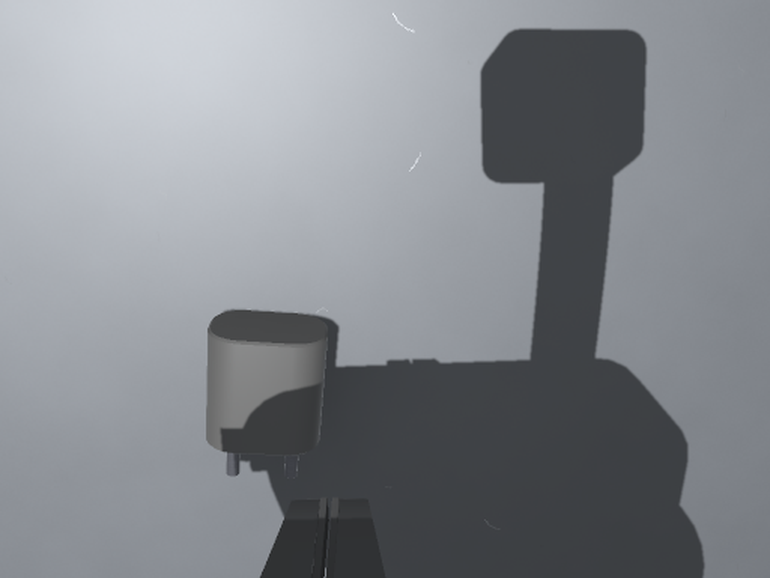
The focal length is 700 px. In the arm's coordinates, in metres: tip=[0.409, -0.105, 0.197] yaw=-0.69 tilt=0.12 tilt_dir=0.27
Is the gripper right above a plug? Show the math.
Plug: at (265, 386)
Where the gripper would land: (328, 301)
Gap right in the image ≈ -0.019 m
Gap up in the image ≈ -0.016 m
Image right, in the arm's axes = (cos(yaw), sin(yaw)) = (cos(-0.69), sin(-0.69)) = (0.771, -0.637)
Image up, in the arm's axes = (-sin(yaw), cos(yaw)) = (0.637, 0.771)
Move = gap right * image right + gap up * image up = -0.019 * (0.771, -0.637) + (-0.016) * (0.637, 0.771) = (-0.025, 0.000) m
Goal = tip + move = (0.409, -0.105) + (-0.025, 0.000) = (0.384, -0.105) m
Length of the move = sqrt((-0.025)^2 + 0.000^2) = 0.025 m
Lined up (within 0.02 m)? 0.025 >= 0.02, so no
